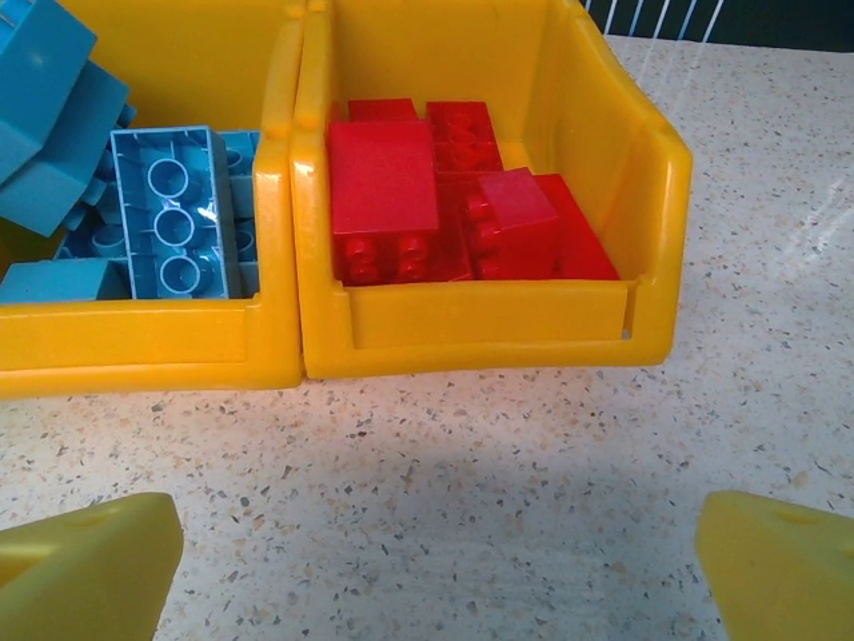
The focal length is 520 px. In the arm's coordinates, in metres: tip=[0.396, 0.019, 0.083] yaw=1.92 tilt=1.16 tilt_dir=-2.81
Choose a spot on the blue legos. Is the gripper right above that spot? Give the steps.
Blue legos: at (167, 215)
Where the gripper would land: (424, 611)
Offset right in the picture ≈ -0.091 m
Offset up in the picture ≈ 0.111 m
Picture right, in the arm's axes = (cos(yaw), sin(yaw)) = (cos(1.92), sin(1.92)) = (-0.342, 0.940)
Picture up, in the arm's axes = (-sin(yaw), cos(yaw)) = (-0.940, -0.342)
Move = offset right * picture right + offset up * picture up = -0.091 * (-0.342, 0.940) + 0.111 * (-0.940, -0.342) = (-0.073, -0.124) m
Goal = tip + move = (0.396, 0.019) + (-0.073, -0.124) = (0.323, -0.105) m
Distance to move = sqrt((-0.073)^2 + (-0.124)^2) = 0.144 m
Lined up (within 0.02 m)? 0.144 >= 0.02, so no
